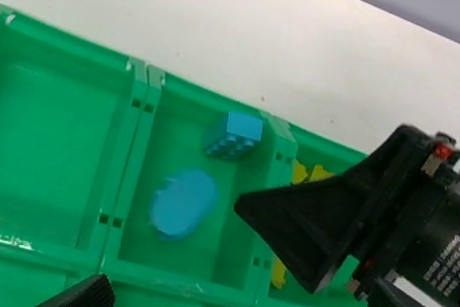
width of the blue lego near 236,132 in scene (m) = 0.037
the green tray near 59,138 distance from viewpoint (m) = 0.436
measured depth of the blue lego near 236,132 (m) = 0.432
